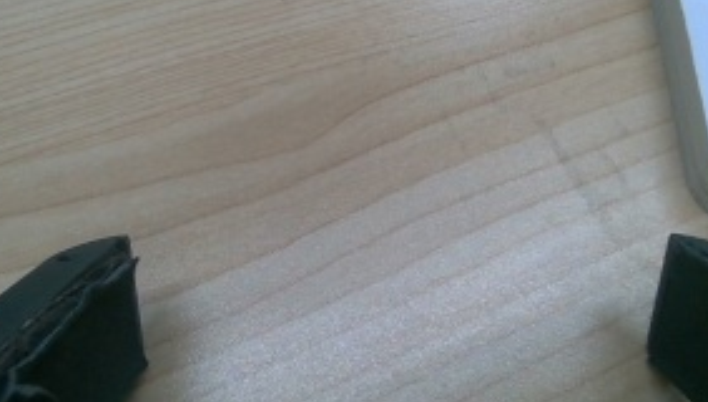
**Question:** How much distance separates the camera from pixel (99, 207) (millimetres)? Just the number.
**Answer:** 112

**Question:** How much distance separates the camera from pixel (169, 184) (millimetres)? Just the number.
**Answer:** 114

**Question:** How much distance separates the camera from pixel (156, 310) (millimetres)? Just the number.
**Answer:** 102

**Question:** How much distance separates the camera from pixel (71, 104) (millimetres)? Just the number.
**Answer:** 124

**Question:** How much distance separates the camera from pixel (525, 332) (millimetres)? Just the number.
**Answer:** 100

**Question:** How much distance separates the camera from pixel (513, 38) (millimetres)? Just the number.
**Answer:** 135

